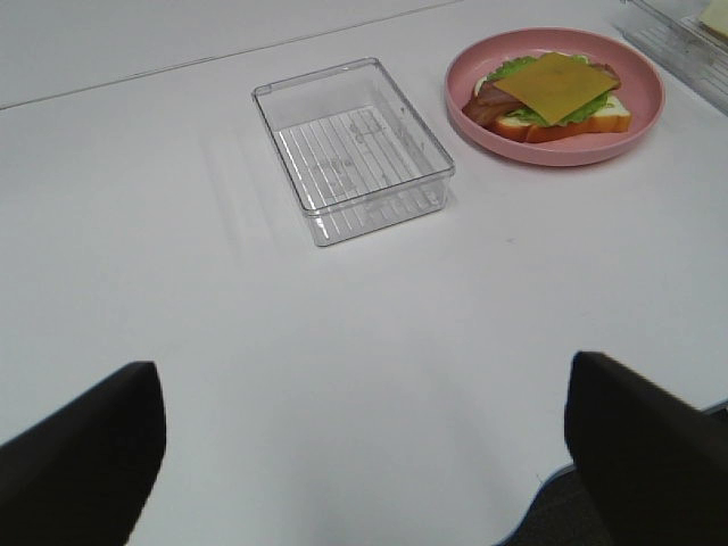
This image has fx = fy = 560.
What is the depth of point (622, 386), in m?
0.10
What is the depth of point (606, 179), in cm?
50.9
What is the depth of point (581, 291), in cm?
43.1
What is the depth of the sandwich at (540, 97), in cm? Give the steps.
Physical size ≈ 14.9 cm
Edge pixels: (463, 108), (618, 87)
Size in pixels = √((618 - 463)² + (108 - 87)²) = 156 px
Distance = focal length · physical size / size in pixels = 560 · 14.9 / 156 = 53.5 cm
